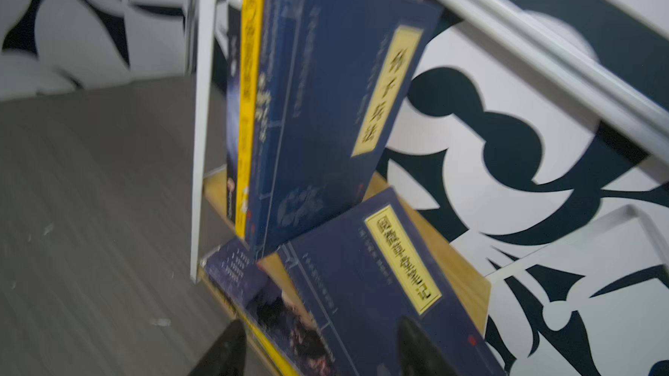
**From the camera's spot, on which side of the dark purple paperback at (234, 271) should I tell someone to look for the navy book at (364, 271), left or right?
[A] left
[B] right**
B

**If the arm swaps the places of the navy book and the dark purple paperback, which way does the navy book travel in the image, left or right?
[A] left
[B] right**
A

